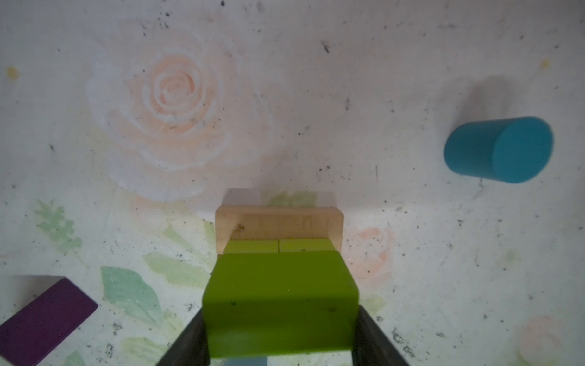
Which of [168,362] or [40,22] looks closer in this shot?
[168,362]

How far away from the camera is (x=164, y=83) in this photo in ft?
0.390

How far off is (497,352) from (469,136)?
0.169 metres

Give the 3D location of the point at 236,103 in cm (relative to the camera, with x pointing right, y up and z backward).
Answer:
(-3.3, 4.2, -12.4)

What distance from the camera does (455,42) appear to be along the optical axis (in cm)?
12.8

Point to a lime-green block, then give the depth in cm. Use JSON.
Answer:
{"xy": [280, 301], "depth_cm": 7.7}

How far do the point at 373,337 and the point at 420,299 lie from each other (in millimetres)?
108

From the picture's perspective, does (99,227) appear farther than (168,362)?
Yes

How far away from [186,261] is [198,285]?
18 millimetres

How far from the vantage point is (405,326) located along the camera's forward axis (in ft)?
0.519

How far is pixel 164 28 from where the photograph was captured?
0.377 feet

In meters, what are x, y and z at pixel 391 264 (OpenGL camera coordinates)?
(0.068, -0.053, -0.148)

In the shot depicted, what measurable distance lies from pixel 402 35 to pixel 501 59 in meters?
0.060

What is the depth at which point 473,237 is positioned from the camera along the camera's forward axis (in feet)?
0.490

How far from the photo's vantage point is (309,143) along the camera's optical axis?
13.1cm

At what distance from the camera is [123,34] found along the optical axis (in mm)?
114

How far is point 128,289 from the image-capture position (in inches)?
5.39

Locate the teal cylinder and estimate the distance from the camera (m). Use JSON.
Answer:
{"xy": [497, 150], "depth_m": 0.108}

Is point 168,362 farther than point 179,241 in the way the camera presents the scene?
No
